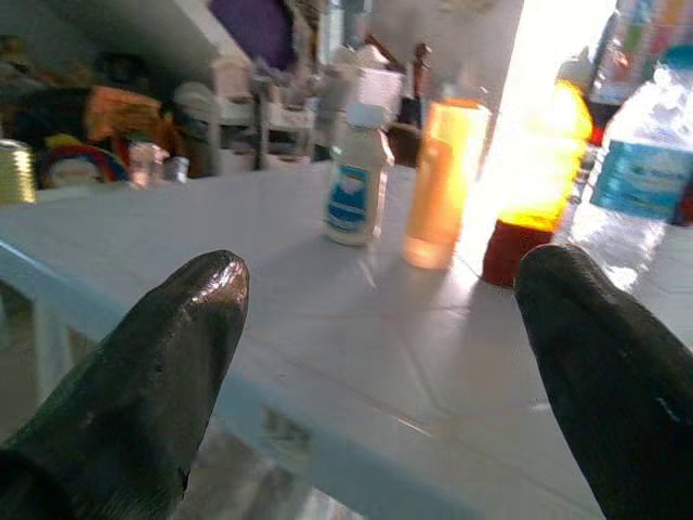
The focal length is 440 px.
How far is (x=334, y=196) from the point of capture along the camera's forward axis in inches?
17.02

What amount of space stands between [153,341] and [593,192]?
0.388 m

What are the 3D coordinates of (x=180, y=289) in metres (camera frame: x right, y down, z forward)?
(-0.029, 0.006, 0.078)

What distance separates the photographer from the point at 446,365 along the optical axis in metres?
0.257

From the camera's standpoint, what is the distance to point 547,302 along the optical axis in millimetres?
87

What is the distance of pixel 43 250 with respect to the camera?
0.341 m

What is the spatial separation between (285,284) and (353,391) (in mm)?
130

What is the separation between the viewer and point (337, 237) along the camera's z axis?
0.444 meters

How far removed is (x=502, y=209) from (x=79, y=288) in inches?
13.55

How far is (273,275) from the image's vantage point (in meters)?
0.346

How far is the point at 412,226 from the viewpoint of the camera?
416 millimetres

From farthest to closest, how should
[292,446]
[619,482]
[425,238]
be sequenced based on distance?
1. [425,238]
2. [292,446]
3. [619,482]

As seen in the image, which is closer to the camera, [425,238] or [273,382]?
[273,382]

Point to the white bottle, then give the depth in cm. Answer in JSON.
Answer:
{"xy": [356, 190], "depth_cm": 42.2}

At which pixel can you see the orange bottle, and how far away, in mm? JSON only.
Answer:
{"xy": [444, 185], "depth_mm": 392}

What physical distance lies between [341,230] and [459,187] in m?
0.121

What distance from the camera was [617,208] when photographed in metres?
0.354

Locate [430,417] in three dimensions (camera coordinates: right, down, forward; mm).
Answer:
(41, 79, 213)

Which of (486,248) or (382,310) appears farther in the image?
(486,248)
